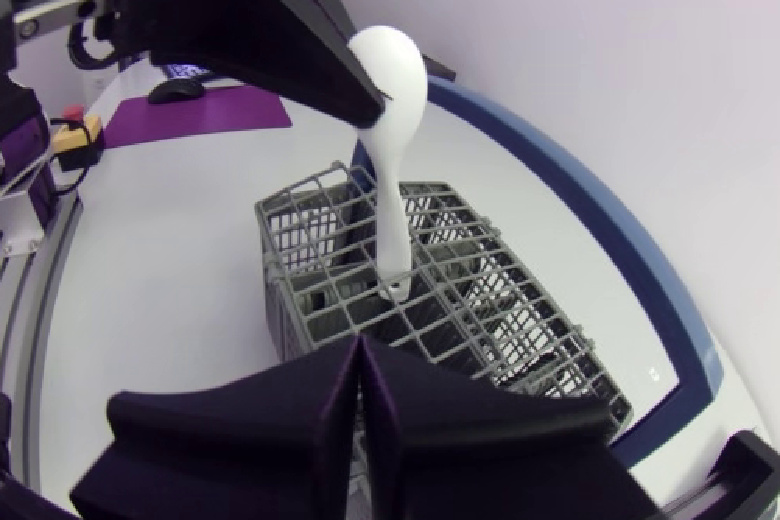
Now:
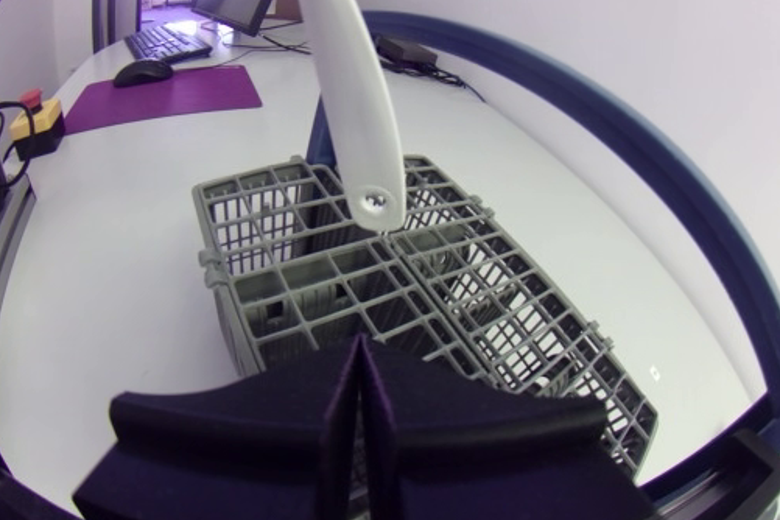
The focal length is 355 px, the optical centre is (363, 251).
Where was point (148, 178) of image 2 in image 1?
[190, 191]
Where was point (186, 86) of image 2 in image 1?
[217, 104]
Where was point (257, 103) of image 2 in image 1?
[287, 123]
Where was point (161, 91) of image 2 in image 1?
[194, 108]
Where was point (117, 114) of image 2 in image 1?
[154, 130]
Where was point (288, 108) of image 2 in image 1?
[316, 128]
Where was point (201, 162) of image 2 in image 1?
[238, 178]
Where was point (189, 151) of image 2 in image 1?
[226, 167]
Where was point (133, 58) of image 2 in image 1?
[165, 76]
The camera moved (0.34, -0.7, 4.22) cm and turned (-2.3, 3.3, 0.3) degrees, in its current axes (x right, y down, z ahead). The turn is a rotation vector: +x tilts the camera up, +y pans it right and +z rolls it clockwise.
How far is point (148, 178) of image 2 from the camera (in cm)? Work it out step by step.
Match in image 1: (190, 191)
Lens distortion: too large to triangulate
Estimated depth: about 33.7 cm
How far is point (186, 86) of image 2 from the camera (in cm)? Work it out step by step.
Match in image 1: (217, 104)
Lens distortion: too large to triangulate
Estimated depth: about 53.1 cm
